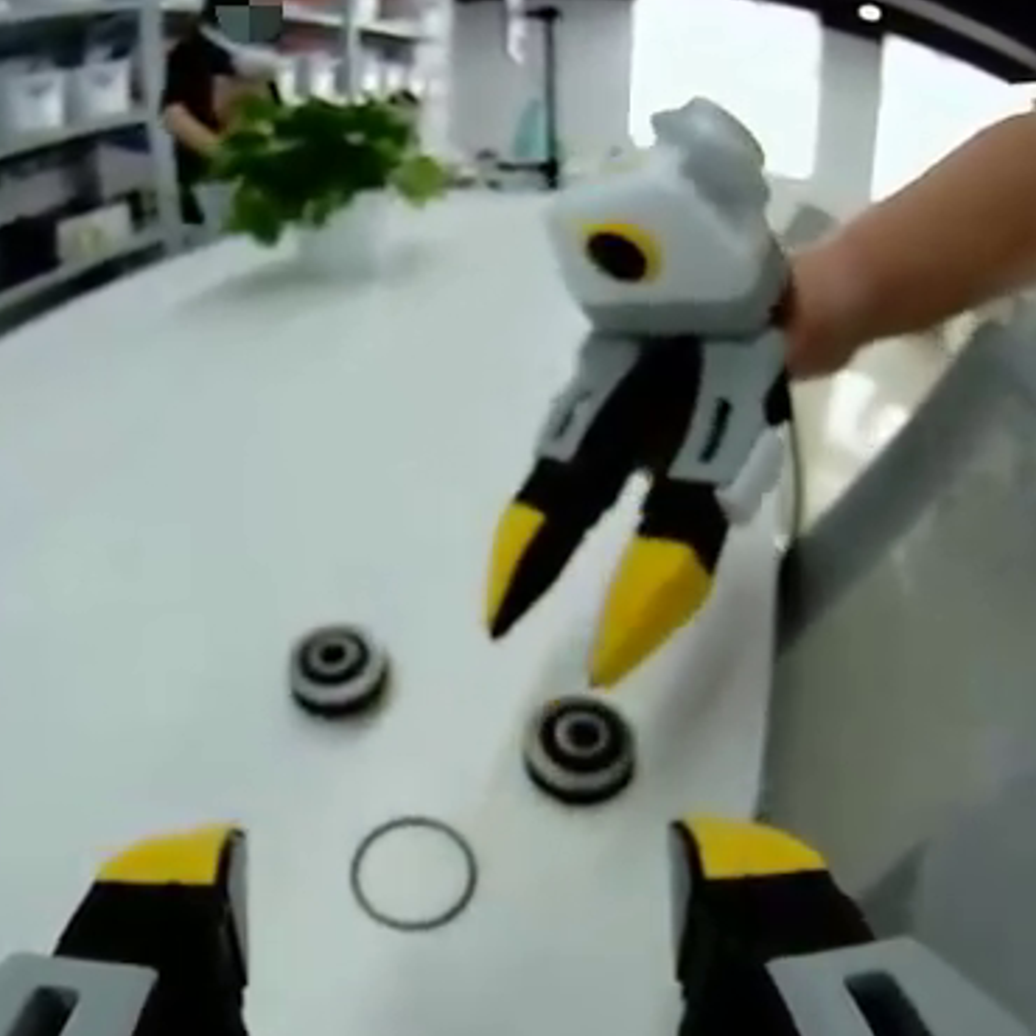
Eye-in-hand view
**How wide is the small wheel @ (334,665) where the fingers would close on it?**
4.1 cm.

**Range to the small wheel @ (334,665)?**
24.4 cm.

